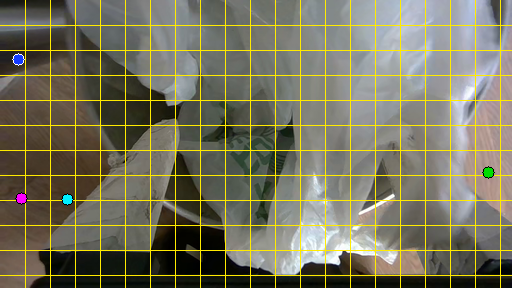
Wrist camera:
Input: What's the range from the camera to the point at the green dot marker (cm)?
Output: Around 55.4 centimetres.
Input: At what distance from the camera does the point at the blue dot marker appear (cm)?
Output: Approximately 26.6 centimetres.
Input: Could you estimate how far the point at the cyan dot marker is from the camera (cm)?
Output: It's about 55.4 centimetres away.
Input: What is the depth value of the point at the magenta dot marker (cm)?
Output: Close to 54.8 centimetres.
